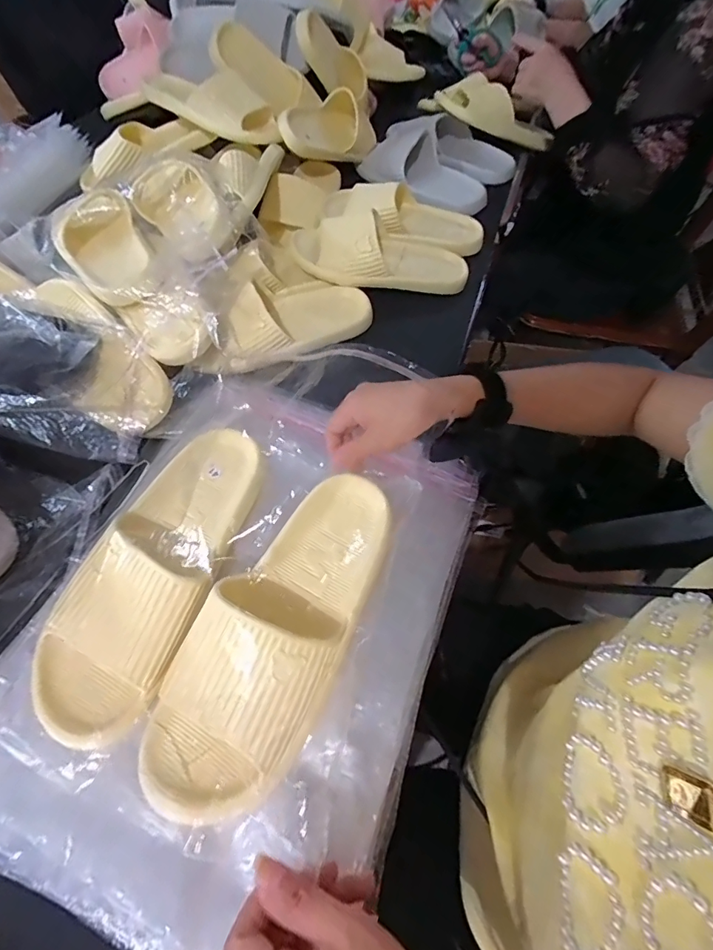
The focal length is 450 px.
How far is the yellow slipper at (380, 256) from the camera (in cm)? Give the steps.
Edge pixels: (291, 246), (466, 262)
Physical span across the view ≈ 25.1 cm
Span in the image = √((466 − 291)² + (262 − 246)²) = 176 px
Distance = focal length × physical span ÷ span in the image = 450 × 25.1 ÷ 176 = 64.2 cm
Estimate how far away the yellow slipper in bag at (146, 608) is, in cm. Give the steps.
Edge pixels: (221, 428), (59, 743)
Physical span across the view ≈ 29.1 cm
Span in the image = √((221 − 59)² + (743 − 428)²) = 354 px
Distance = focal length × physical span ÷ span in the image = 450 × 29.1 ÷ 354 = 37.0 cm
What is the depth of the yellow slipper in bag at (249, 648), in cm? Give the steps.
Edge pixels: (353, 474), (177, 822)
Physical span across the view ≈ 28.8 cm
Span in the image = √((353 − 177)² + (822 − 474)²) = 390 px
Distance = focal length × physical span ÷ span in the image = 450 × 28.8 ÷ 390 = 33.2 cm
